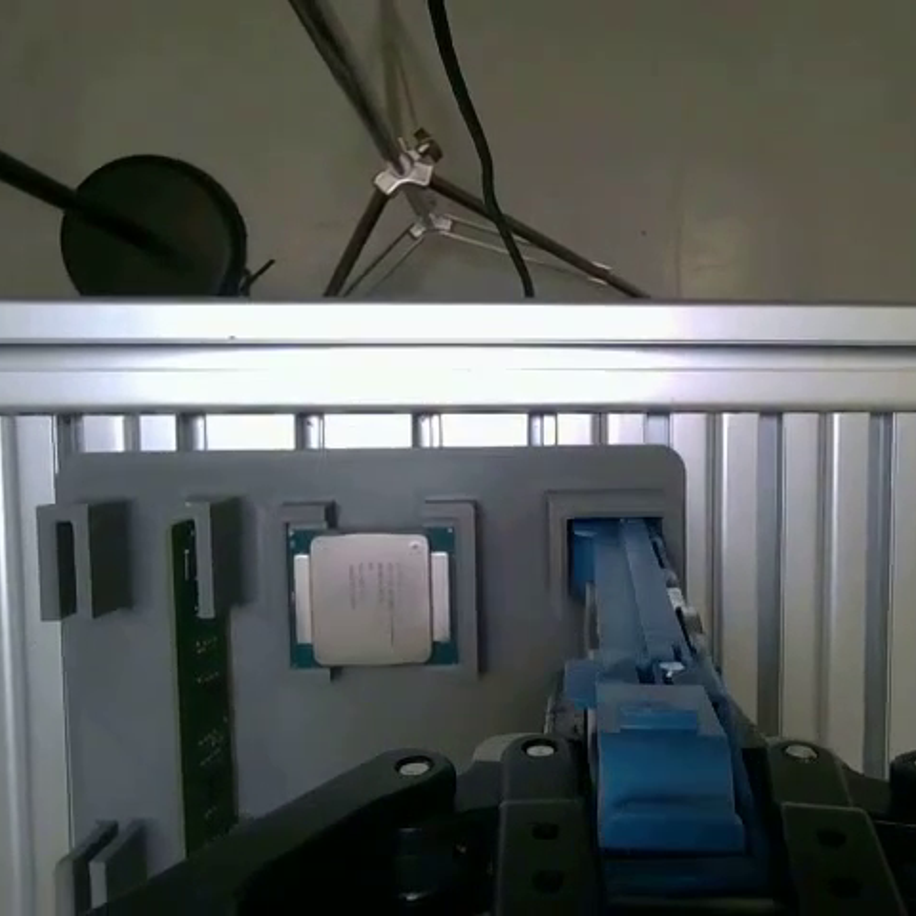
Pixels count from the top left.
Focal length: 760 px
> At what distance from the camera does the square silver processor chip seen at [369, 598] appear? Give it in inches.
9.4 in.
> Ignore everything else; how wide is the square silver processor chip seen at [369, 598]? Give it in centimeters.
Close to 3.8 cm.
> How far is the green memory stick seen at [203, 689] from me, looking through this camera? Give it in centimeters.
Close to 23.5 cm.
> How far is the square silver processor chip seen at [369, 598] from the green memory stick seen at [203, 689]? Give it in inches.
approx 2.3 in
